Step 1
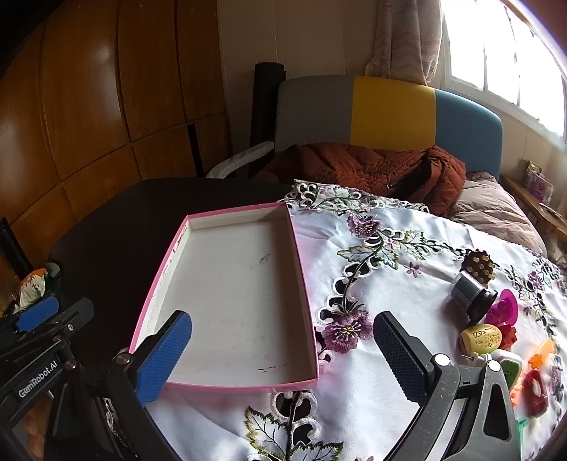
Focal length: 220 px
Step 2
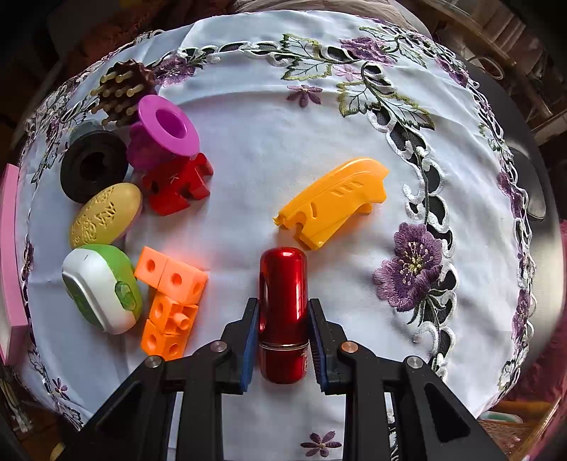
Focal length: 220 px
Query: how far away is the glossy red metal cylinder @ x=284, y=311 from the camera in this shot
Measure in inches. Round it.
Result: 4
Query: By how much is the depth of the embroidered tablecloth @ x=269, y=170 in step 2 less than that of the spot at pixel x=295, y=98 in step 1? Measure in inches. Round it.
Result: 29
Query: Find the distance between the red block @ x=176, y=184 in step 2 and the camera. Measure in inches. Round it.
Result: 5
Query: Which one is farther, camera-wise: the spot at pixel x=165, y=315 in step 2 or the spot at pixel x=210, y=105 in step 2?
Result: spot at pixel x=210, y=105 in step 2
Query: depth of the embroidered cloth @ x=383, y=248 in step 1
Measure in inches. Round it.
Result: 12
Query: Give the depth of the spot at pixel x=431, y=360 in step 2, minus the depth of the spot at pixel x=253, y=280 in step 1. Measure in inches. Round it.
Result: -6
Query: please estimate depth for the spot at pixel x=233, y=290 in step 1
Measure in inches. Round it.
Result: 11
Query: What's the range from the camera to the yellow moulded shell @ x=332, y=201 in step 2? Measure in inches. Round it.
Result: 4
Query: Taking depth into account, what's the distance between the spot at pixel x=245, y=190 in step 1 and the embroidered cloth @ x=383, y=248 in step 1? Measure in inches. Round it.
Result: 14
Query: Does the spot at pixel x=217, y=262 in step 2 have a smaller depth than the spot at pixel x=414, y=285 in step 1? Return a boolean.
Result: True
